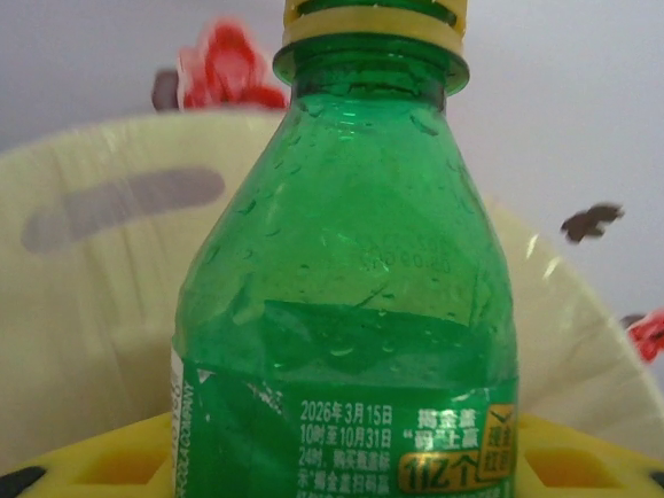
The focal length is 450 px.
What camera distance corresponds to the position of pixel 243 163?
0.213 m

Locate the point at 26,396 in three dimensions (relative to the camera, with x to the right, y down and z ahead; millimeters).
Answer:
(-147, 71, 215)

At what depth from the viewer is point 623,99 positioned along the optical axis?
248 millimetres

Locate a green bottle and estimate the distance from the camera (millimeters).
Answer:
[348, 301], 59 millimeters

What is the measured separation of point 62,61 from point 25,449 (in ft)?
0.731

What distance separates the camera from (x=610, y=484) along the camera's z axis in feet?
0.202

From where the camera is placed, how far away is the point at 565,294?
0.574ft

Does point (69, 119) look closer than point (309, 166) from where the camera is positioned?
No

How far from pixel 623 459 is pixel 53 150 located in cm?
19.3

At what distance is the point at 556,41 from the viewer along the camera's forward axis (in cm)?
23.1

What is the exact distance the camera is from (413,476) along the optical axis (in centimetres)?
5.3

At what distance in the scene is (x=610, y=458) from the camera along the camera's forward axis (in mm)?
65

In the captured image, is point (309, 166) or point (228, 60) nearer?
point (309, 166)

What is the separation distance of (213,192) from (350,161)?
16.8cm

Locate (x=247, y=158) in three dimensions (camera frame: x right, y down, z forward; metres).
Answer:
(-0.040, -0.042, 0.211)

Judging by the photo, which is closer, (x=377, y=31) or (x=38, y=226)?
(x=377, y=31)

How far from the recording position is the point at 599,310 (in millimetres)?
165

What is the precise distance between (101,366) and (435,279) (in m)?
0.256
